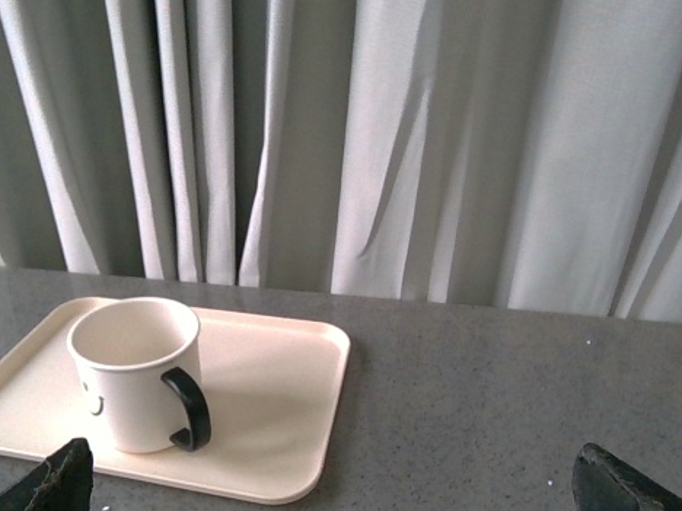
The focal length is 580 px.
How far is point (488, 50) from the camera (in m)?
0.48
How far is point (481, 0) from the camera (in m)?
0.45
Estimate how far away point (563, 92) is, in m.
0.48
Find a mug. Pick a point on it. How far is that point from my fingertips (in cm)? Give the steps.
Where the fingertips would meet: at (331, 458), depth ≈ 10.0 cm
Mug: at (134, 344), depth ≈ 45.9 cm
Ahead = object depth − fingertip depth = 45.9 − 10.0 = 35.9 cm
Right of the fingertips ≈ -12.8 cm
Down from the fingertips ≈ -1.0 cm
Total distance = √(ahead² + right² + down²) = √(35.9² + (-12.8)² + (-1.0)²) = 38.1 cm
